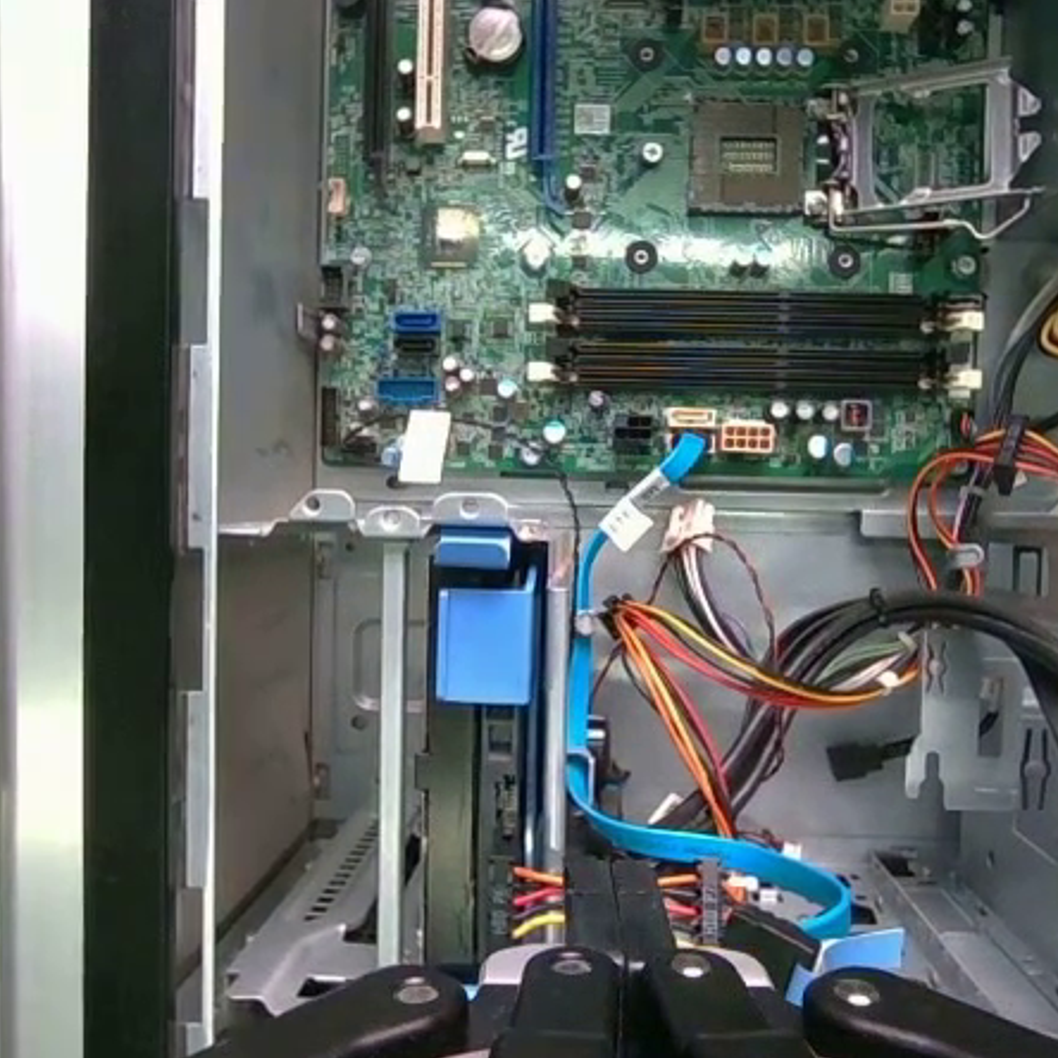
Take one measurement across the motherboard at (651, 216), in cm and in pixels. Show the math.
Actual size: about 24.2 cm
Endpoints: (325, 216), (982, 216)
Size in pixels = 982 - 325 = 657 px
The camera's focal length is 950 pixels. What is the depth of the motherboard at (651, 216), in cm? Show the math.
Distance from the camera = focal length * actual size / size in pixels = 950 * 24.2 / 657 = 35.0 cm
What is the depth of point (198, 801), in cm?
20.9
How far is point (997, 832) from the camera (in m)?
0.325
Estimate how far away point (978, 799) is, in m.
0.309
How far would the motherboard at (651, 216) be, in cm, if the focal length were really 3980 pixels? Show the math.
Distance from the camera = focal length * actual size / size in pixels = 3980 * 24.2 / 657 = 146.6 cm
